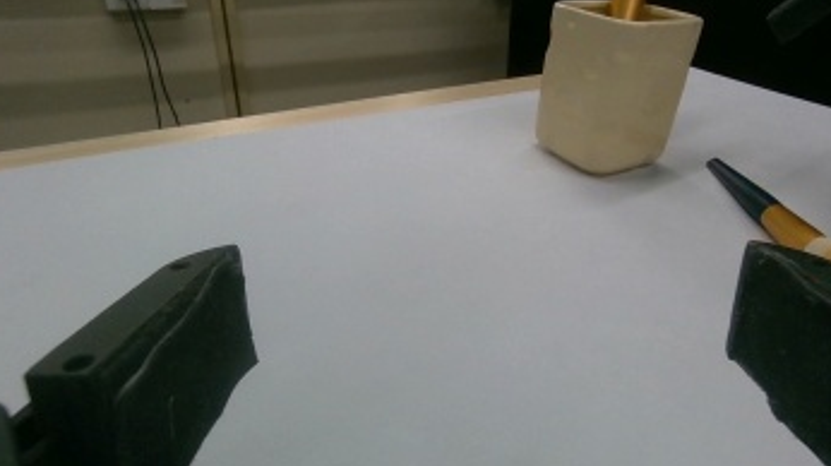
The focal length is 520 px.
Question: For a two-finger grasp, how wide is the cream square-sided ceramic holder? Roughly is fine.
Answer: roughly 9 cm

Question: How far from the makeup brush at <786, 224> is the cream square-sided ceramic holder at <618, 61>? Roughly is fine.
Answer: Around 14 cm, point to point.

